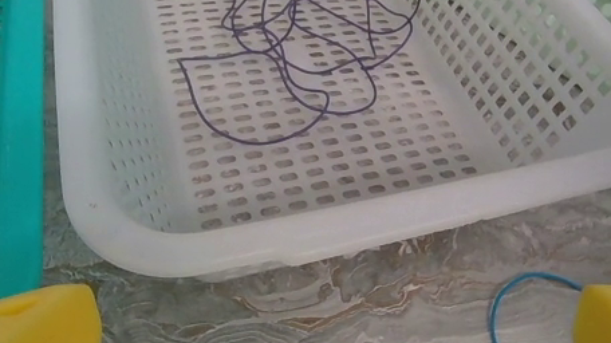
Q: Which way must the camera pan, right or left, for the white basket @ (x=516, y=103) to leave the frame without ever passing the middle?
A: Left
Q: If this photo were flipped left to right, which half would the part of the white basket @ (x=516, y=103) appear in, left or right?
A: Left
